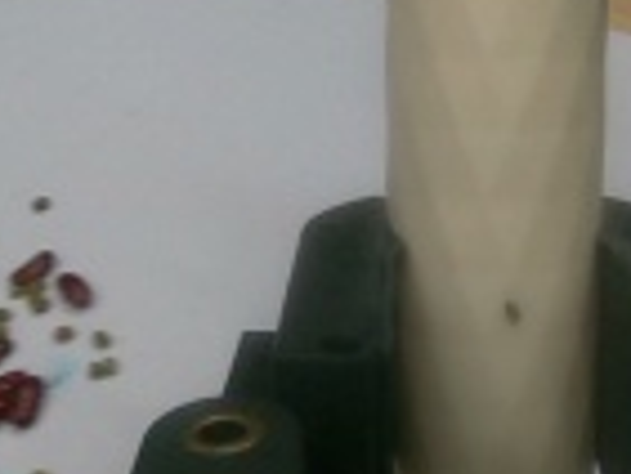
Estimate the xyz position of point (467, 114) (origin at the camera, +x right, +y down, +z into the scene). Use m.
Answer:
(0.014, -0.011, 0.087)

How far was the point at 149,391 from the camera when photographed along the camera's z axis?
0.277 metres

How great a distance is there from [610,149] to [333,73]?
0.119m

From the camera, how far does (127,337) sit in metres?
0.295

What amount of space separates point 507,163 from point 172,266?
24.1 centimetres

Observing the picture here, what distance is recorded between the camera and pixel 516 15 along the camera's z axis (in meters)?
0.085

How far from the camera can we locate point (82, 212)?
0.344 metres

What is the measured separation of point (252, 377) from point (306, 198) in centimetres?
26.0

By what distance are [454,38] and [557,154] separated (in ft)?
0.046

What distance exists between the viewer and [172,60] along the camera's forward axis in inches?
16.56

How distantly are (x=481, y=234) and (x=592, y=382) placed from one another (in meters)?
0.019

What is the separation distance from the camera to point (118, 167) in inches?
14.29

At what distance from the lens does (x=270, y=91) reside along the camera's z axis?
1.304 ft

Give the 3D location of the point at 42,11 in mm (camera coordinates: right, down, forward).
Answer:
(-124, -104, 463)

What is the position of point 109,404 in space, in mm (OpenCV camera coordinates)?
(-56, 46, 275)

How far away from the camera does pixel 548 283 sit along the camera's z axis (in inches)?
3.45

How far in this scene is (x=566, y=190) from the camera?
87mm

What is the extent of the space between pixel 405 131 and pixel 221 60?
33.7 cm
